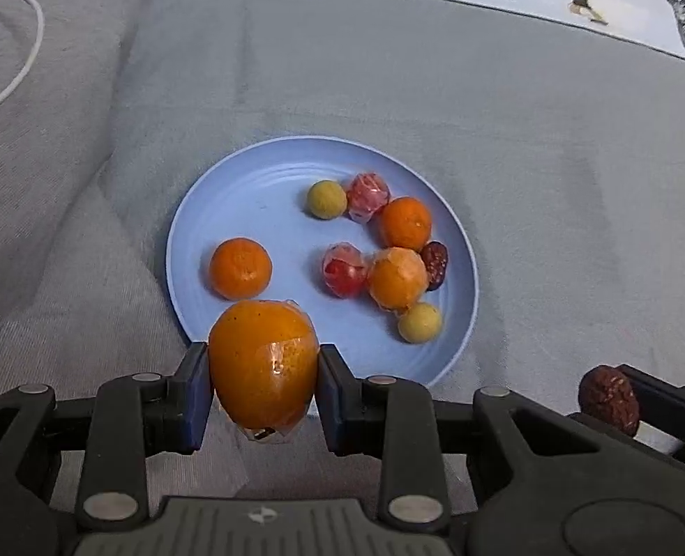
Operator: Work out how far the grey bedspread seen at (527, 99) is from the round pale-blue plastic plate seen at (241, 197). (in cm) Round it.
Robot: Approx. 31 cm
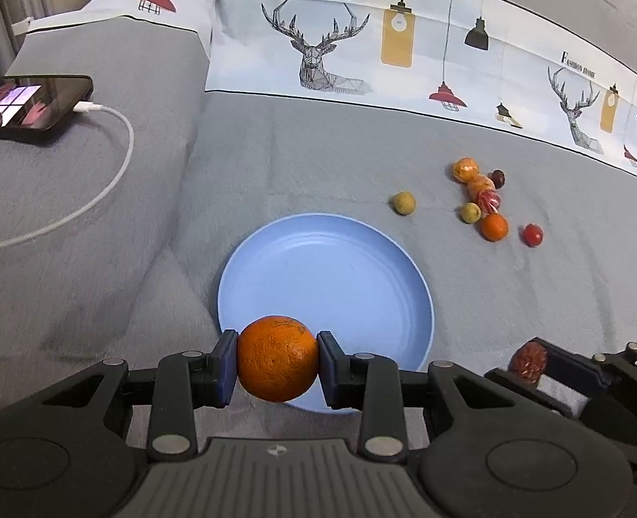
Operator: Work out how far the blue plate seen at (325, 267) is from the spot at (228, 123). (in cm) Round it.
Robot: Approx. 26 cm
